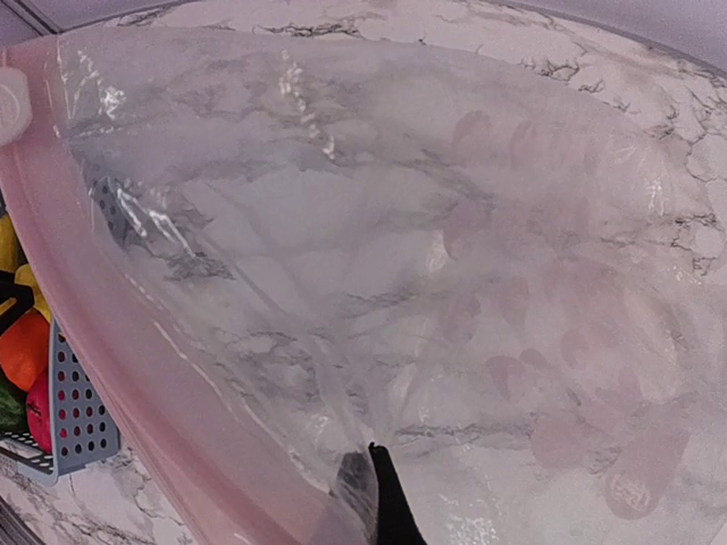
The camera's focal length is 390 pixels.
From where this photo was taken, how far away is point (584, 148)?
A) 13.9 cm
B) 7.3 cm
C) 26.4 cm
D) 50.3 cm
C) 26.4 cm
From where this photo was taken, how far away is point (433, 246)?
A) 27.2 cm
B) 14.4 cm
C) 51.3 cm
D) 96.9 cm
A) 27.2 cm
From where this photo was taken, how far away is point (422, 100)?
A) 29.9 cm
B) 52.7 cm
A) 29.9 cm
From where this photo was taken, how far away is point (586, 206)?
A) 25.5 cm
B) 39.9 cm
A) 25.5 cm
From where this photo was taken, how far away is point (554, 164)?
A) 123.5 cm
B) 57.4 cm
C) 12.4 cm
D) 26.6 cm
D) 26.6 cm
